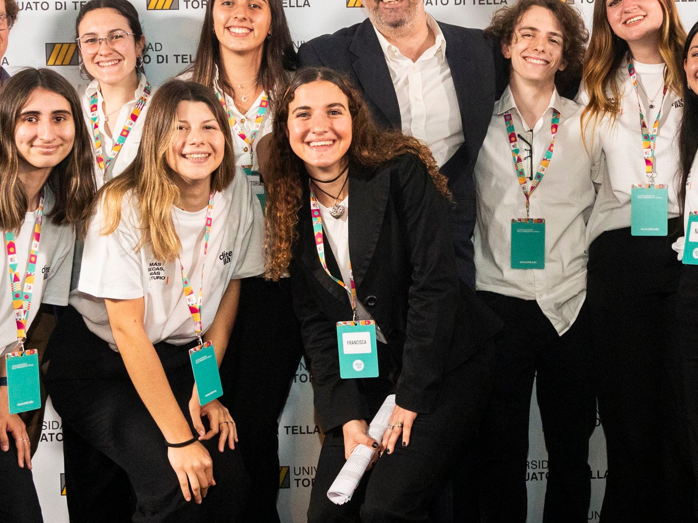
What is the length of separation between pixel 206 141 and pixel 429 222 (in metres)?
0.65

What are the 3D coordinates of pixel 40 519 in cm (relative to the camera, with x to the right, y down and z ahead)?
(-86, 72, 270)

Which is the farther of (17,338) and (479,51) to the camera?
(479,51)

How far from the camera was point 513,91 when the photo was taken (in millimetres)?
3223

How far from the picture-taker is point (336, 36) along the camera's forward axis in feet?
10.7

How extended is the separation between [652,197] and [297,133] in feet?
3.63

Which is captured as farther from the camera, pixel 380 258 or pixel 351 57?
pixel 351 57

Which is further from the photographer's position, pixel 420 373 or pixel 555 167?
pixel 555 167

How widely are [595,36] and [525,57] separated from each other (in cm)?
26

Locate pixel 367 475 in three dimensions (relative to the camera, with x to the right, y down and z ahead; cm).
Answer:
(5, 60, 271)

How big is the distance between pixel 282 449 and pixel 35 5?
1.85 meters

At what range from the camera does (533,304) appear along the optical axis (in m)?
3.11

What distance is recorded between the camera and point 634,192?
9.72 ft

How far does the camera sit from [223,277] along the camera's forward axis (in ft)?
9.37

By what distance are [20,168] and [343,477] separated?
1206mm

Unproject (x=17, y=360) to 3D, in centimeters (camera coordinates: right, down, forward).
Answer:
(-91, 27, 270)

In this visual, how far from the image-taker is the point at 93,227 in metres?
2.72

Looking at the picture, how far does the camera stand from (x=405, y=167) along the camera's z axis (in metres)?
2.69

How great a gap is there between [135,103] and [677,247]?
1.78m

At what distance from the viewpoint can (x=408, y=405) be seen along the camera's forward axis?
2600 millimetres

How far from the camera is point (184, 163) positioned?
2.68 meters
